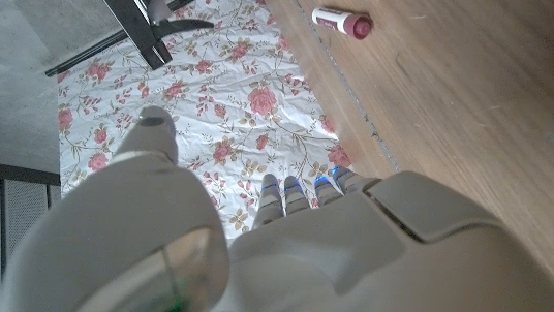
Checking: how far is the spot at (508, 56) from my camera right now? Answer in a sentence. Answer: That's 102 millimetres.
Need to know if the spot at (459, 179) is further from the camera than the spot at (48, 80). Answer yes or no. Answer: no
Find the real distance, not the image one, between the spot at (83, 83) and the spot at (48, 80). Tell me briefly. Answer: Somewhere around 295 millimetres.
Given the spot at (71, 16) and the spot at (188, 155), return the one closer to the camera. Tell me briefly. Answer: Going with the spot at (188, 155).
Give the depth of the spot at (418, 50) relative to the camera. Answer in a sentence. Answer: The depth is 158 millimetres.
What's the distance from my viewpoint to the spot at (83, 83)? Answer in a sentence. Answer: It's about 878 millimetres away.
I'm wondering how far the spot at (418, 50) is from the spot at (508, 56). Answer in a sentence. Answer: They're about 63 millimetres apart.
